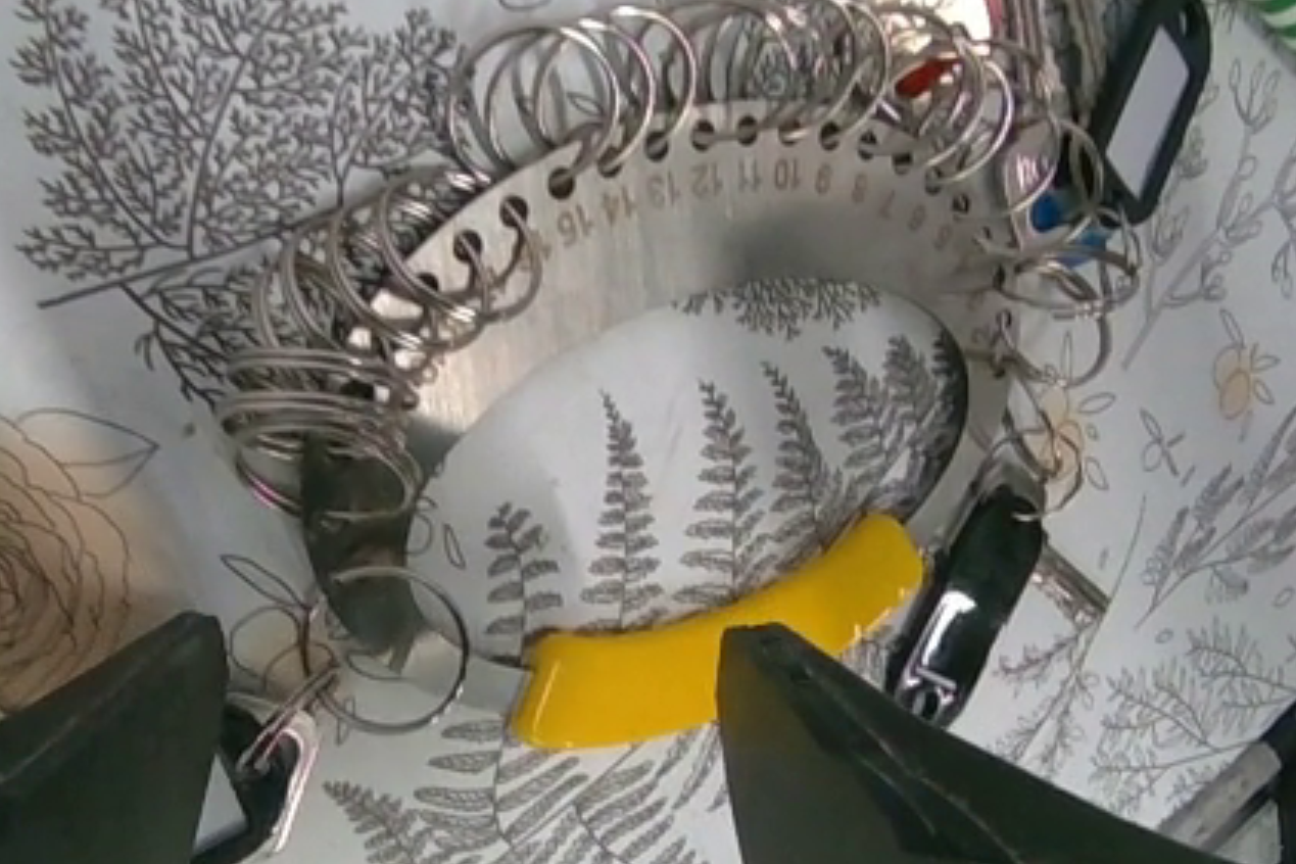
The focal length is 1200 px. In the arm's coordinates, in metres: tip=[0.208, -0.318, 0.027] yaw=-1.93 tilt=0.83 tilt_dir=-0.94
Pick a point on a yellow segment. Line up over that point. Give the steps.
Yellow segment: at (605, 684)
Spot straight below the gripper: (402, 613)
Error right in the picture ≈ 0.031 m
Error up in the picture ≈ -0.015 m
Picture right, in the arm's axes = (cos(yaw), sin(yaw)) = (cos(-1.93), sin(-1.93)) = (-0.352, -0.936)
Picture up, in the arm's axes = (-sin(yaw), cos(yaw)) = (0.936, -0.352)
Move = error right × picture right + error up × picture up = 0.031 × (-0.352, -0.936) + (-0.015) × (0.936, -0.352) = (-0.025, -0.024) m
New position = tip + move = (0.208, -0.318) + (-0.025, -0.024) = (0.183, -0.342) m
Distance to move = √((-0.025)² + (-0.024)²) = 0.035 m
Lined up already (within 0.02 m)? 0.035 ≥ 0.02, so no
